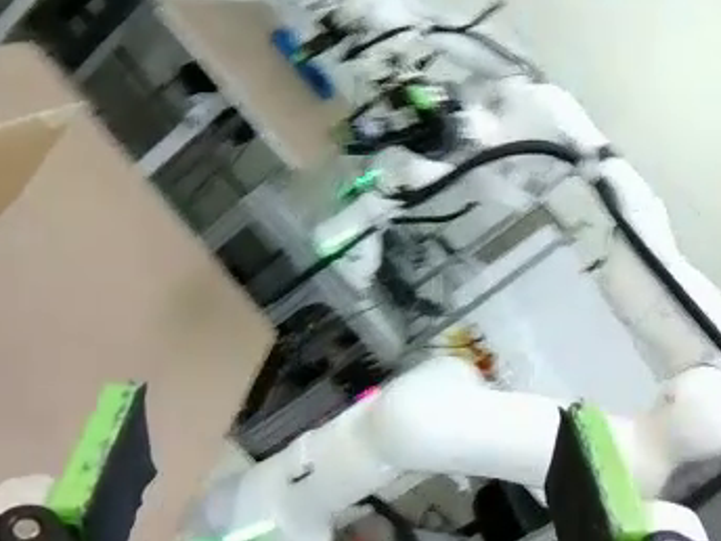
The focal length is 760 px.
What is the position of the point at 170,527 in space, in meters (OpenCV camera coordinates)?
(-0.187, 0.262, 0.725)

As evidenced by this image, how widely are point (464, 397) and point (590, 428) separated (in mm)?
731

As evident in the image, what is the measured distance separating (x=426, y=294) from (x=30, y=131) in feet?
5.962

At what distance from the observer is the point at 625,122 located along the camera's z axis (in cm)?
311.0

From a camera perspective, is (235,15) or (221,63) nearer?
(221,63)

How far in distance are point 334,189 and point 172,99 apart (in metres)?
1.459

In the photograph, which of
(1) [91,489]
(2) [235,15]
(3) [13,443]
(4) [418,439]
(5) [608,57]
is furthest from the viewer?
(5) [608,57]

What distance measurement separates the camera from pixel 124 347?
836 mm

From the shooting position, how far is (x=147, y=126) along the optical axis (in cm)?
309.0

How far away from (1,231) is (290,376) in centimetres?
169.2

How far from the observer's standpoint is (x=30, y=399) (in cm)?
66.7

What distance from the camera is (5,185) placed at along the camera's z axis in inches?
24.09

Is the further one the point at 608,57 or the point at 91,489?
the point at 608,57

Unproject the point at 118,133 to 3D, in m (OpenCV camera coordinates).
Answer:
(-0.947, -0.535, 2.848)

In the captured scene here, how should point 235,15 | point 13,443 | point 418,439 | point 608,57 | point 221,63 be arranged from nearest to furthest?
point 13,443, point 418,439, point 221,63, point 235,15, point 608,57

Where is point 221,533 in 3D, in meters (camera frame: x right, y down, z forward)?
(-0.178, 0.349, 0.953)

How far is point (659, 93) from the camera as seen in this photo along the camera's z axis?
3.040 meters

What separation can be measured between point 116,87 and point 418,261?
1.573 meters

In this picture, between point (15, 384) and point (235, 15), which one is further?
point (235, 15)

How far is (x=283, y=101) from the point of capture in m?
2.057

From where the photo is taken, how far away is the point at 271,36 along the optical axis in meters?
2.429

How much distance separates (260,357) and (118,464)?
0.965 m

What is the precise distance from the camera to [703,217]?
3219 millimetres
